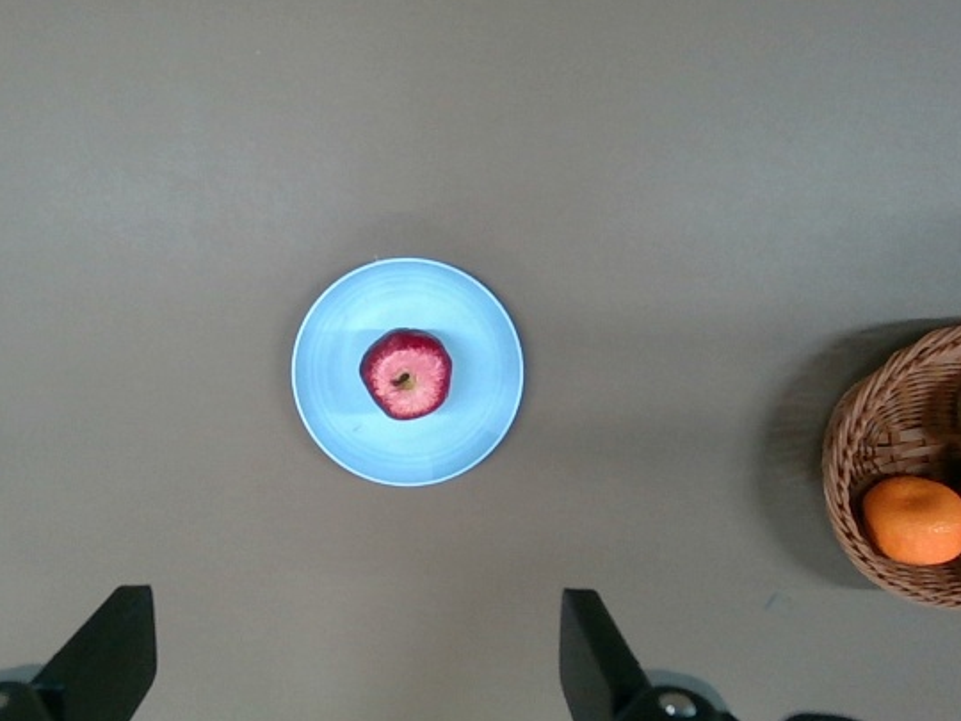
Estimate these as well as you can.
approach-axis distance from fingertips to the dark red apple	37 cm
the dark red apple left/right of gripper	Right
